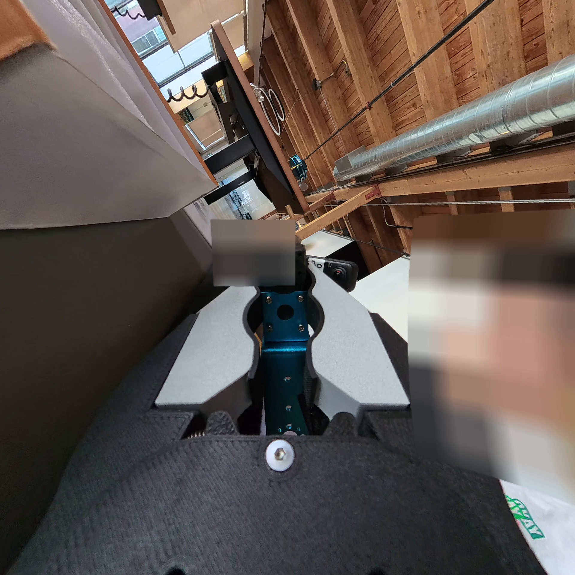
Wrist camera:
Q: Give me the range from the camera to the spot at pixel x=498, y=51. I need it in meters. Leave out the unit.
A: 1.98
Q: Who is nearer to the camera, the white shirt at x=544, y=535 or the spot at pixel x=539, y=119?
A: white shirt at x=544, y=535
Q: What is the distance between the camera and the blue metal servo bracket at x=284, y=358 (meters)? Leave out the unit.
A: 0.11
Q: The grey box wall at x=78, y=140 — depth (meters)? Leave out the unit.
A: 0.09
Q: How far does the camera sit from the spot at pixel x=561, y=99 (meters)? Leave out the unit.
A: 1.43
Q: Tell me: the spot at pixel x=546, y=76 or the spot at pixel x=328, y=263, which is nearer the camera?
A: spot at pixel x=328, y=263
Q: What is the distance between the camera and the spot at pixel x=464, y=7 (meters)? Leave out the unit.
A: 2.22
